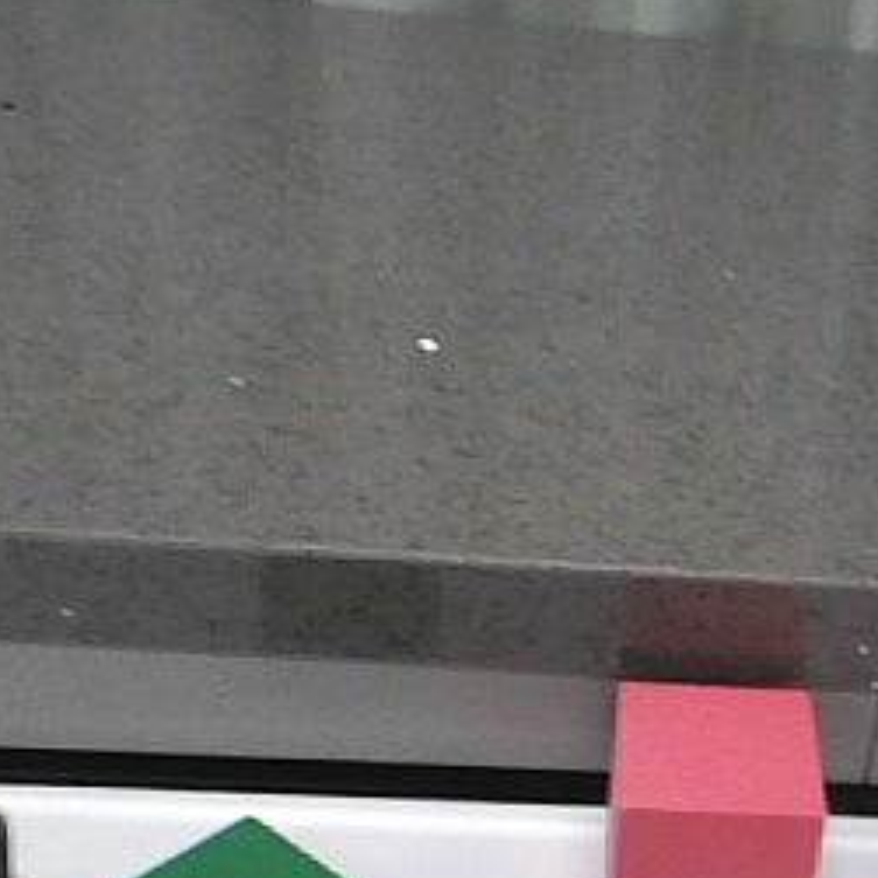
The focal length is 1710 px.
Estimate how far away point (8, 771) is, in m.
0.56
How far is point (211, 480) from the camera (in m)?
0.54
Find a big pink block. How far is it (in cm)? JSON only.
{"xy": [718, 764], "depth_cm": 49.4}
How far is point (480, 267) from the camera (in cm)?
70.0
